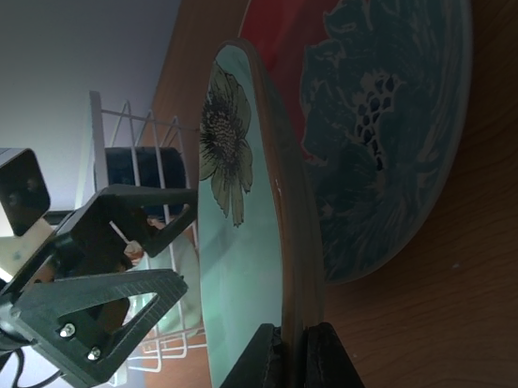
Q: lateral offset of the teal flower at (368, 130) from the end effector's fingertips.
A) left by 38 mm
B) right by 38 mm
B
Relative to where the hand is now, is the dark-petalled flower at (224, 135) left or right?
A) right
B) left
B
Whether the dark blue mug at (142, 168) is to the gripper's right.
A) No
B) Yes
A
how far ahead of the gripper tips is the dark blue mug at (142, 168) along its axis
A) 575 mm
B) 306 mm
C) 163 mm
B
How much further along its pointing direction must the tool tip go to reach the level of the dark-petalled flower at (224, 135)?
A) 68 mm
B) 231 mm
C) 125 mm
C
